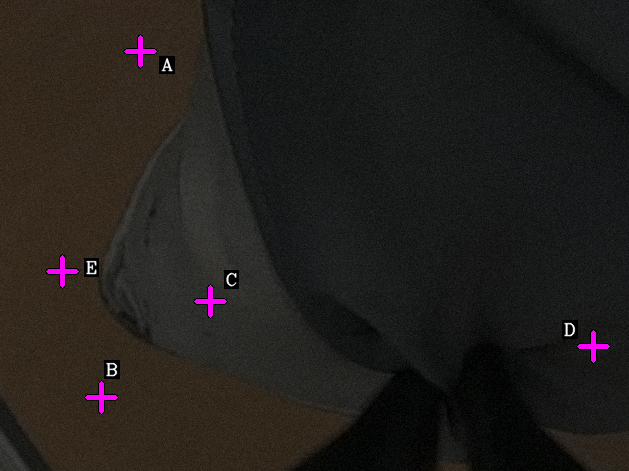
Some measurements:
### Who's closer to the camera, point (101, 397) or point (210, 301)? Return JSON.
{"estimate": "point (210, 301)"}

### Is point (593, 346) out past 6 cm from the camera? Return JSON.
{"estimate": true}

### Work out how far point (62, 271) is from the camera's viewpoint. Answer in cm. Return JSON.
{"estimate_cm": 36.0}

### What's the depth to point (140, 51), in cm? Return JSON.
{"estimate_cm": 33.8}

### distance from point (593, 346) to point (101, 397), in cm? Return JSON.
{"estimate_cm": 26.1}

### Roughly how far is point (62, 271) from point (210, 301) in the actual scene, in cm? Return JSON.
{"estimate_cm": 22.1}

